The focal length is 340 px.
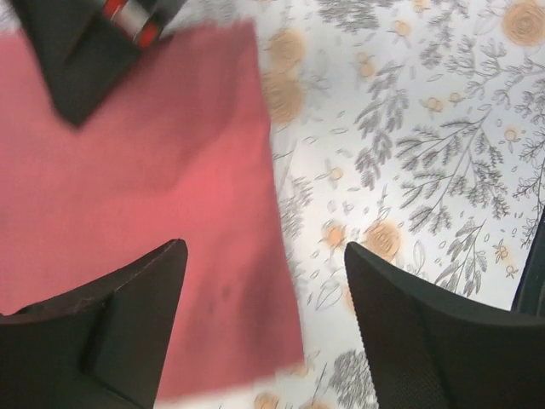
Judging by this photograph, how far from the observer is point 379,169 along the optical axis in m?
0.265

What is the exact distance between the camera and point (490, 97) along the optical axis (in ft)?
0.890

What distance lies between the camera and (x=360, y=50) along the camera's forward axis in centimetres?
27.0

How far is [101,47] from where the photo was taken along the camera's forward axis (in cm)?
16.7

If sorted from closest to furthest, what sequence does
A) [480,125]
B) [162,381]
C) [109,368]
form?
1. [109,368]
2. [162,381]
3. [480,125]

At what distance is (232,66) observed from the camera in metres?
0.263

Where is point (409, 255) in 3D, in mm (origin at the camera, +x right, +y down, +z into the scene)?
(113, 37, 261)

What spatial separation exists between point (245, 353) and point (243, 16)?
26.5 centimetres

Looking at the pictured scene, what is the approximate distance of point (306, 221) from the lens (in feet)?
0.854

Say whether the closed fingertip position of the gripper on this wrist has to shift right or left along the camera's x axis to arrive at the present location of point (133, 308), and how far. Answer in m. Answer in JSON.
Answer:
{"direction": "left", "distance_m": 0.036}

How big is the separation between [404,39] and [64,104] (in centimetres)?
25.6

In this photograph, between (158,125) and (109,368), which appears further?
(158,125)

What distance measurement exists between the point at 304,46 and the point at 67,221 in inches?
9.07

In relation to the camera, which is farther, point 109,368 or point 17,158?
point 17,158

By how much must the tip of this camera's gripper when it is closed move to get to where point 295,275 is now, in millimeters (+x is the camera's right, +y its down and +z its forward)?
(25, 34, 108)

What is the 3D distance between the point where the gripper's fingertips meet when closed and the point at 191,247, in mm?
117

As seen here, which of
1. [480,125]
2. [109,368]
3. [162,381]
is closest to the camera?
[109,368]

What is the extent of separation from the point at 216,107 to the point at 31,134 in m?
0.144

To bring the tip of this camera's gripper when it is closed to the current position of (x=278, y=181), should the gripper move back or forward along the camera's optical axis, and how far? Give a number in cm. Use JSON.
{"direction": "forward", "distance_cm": 11.2}

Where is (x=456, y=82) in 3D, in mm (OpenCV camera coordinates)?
(157, -103, 271)

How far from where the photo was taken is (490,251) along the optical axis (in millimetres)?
263

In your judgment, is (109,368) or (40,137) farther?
(40,137)

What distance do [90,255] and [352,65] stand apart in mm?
254

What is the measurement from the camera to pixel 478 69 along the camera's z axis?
0.272 m

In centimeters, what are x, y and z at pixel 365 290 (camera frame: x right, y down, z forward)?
(3.5, 2.9, 11.7)

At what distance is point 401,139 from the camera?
267 millimetres

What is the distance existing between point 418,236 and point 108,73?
9.49 inches
